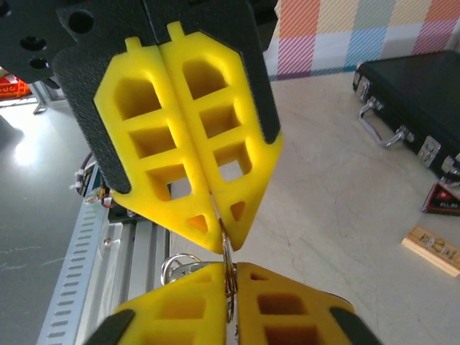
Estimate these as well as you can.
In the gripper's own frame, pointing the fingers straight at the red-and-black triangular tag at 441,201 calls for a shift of 28.4 cm right and 12.6 cm down.
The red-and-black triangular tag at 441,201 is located 40.1 cm from the end effector's fingertips.
